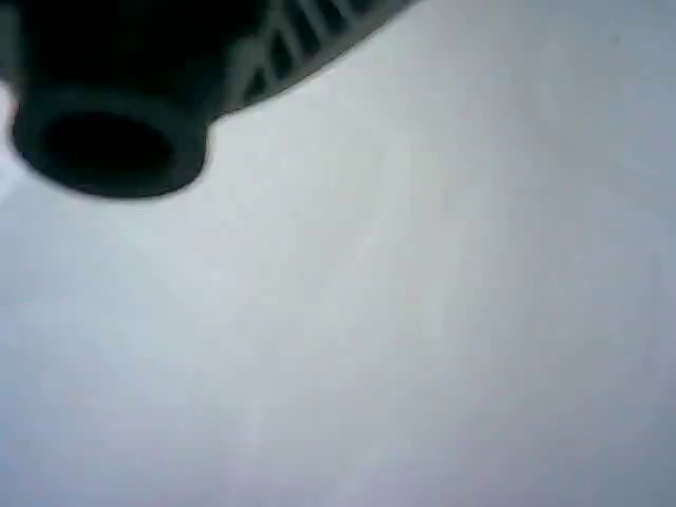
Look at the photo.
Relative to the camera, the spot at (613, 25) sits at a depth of 19.4 centimeters.
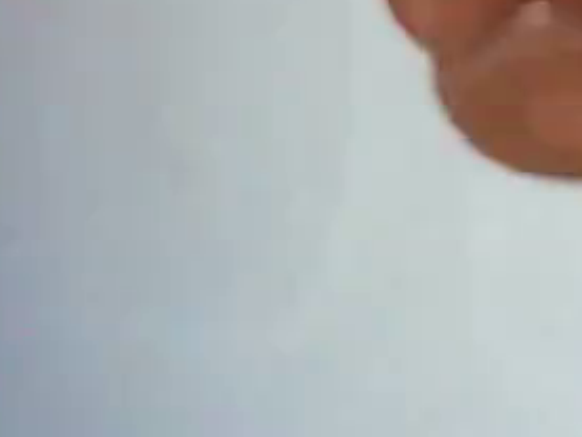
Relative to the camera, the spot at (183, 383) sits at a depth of 27.3 centimeters.
